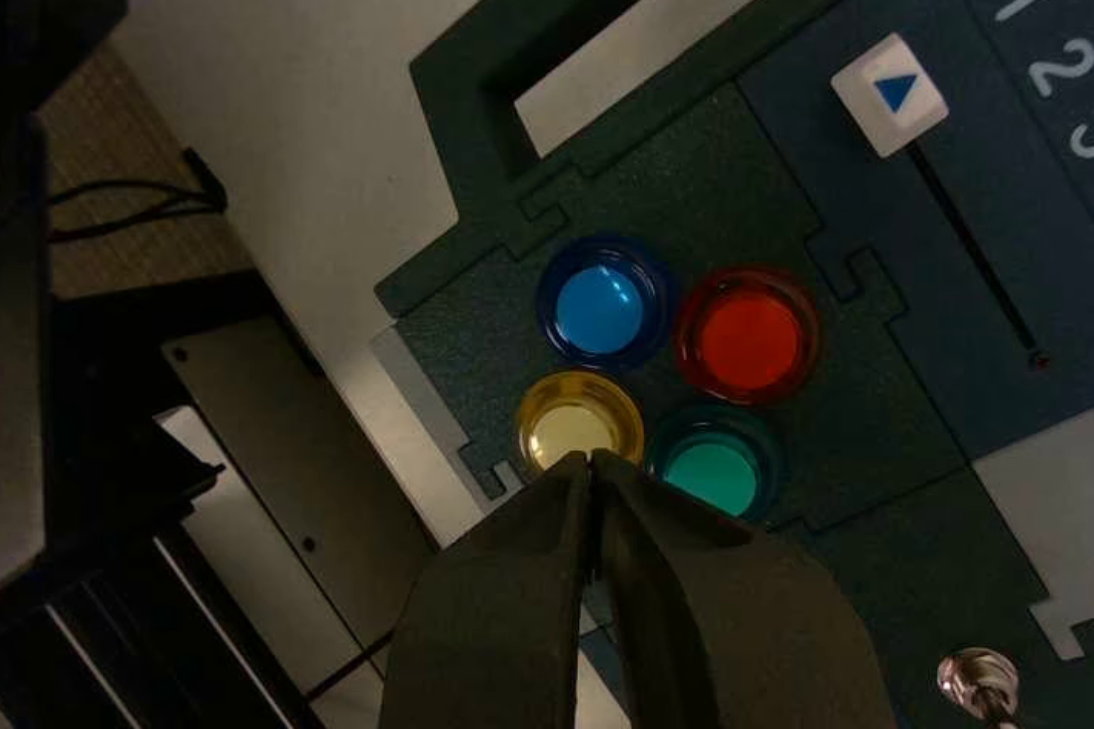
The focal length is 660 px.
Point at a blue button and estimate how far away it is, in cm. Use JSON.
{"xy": [601, 306], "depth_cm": 14.8}
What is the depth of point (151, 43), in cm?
25.7
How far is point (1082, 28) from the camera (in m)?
0.12
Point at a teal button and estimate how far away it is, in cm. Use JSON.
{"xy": [712, 472], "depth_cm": 15.0}
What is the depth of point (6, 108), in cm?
15.4
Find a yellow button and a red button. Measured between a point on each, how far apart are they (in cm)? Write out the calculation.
Yellow button: pixel (580, 419), depth ≈ 15.7 cm
Red button: pixel (745, 334), depth ≈ 14.1 cm
Difference in the image plane ≈ 4.0 cm
Depth difference = 15.7 - 14.1 = 1.6 cm
Distance = √(difference in the image plane² + depth difference²) = √(4.0² + 1.6²) = 4.3 cm
